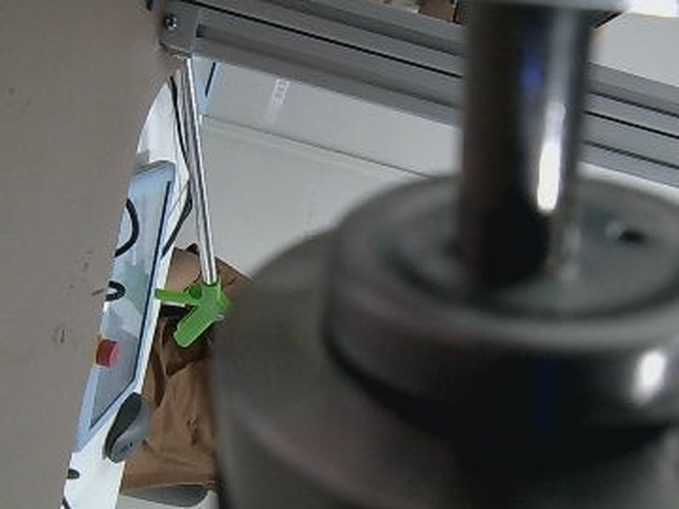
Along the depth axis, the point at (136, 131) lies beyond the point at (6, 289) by 0.15 m.
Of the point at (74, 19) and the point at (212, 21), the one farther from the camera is the point at (212, 21).
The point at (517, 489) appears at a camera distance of 0.13 m.
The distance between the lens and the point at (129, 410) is 1.24 m.
